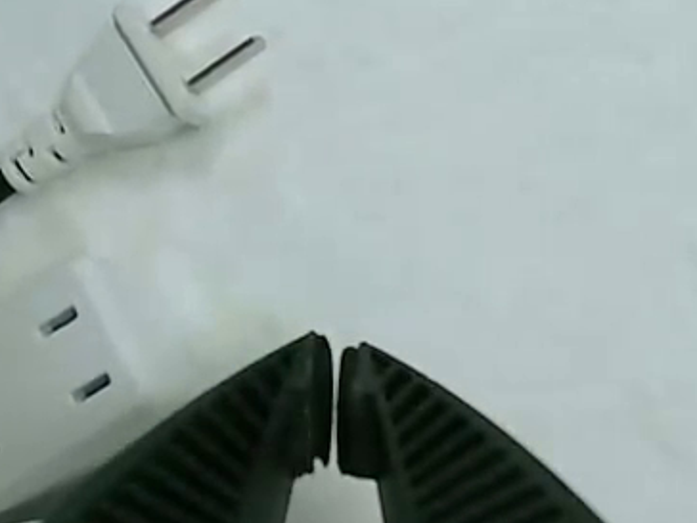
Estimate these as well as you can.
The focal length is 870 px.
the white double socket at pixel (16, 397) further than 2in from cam yep
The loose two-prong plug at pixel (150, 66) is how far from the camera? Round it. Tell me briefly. 6in from the camera.
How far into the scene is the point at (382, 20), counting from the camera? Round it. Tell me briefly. Depth: 6in.
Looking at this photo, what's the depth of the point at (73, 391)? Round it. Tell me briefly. Somewhere near 5in.
